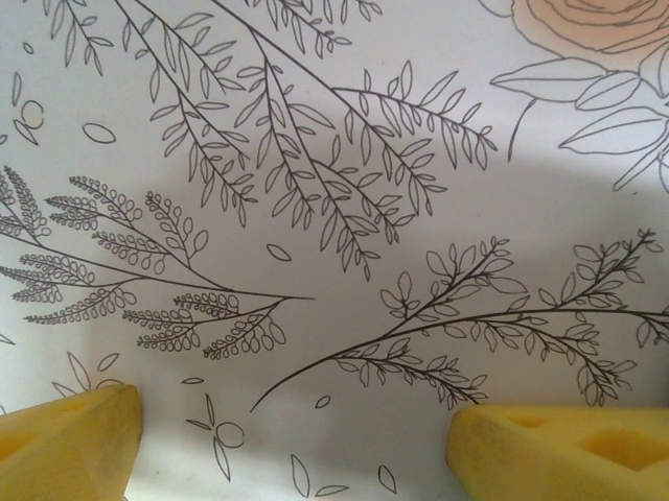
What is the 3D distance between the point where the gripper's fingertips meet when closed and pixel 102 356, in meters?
0.058

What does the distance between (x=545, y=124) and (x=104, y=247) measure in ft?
0.314

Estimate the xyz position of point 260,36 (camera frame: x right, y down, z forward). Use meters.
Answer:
(-0.015, -0.043, 0.080)

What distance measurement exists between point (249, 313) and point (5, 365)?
6.5 cm

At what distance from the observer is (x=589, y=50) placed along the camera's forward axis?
0.072 metres

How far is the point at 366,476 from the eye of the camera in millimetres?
89

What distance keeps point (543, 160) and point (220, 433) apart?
90 mm

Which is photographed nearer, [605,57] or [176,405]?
[605,57]

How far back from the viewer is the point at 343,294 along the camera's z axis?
0.085 metres

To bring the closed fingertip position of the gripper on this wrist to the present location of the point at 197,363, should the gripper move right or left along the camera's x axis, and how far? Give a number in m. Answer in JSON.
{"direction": "left", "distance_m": 0.034}

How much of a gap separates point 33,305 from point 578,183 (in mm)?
122

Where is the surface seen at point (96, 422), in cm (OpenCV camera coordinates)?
(-4.3, 3.0, 7.1)

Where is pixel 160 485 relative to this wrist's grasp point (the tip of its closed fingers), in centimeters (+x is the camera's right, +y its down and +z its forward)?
(-4.5, 2.2, 0.4)

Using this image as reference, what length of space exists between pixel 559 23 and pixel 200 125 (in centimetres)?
7.1

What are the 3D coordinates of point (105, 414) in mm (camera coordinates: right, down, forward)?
(-43, 30, 74)

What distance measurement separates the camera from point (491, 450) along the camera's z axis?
7.5cm

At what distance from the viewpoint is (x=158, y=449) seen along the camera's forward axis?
96 mm

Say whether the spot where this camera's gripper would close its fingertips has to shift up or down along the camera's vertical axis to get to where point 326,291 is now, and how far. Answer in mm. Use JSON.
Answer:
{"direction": "up", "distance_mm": 26}

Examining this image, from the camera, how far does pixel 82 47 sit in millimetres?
86

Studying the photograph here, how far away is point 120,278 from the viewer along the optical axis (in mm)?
92

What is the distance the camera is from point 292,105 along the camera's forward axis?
0.081 metres

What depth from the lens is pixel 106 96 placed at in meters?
0.087

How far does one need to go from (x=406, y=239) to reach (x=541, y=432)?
42 mm
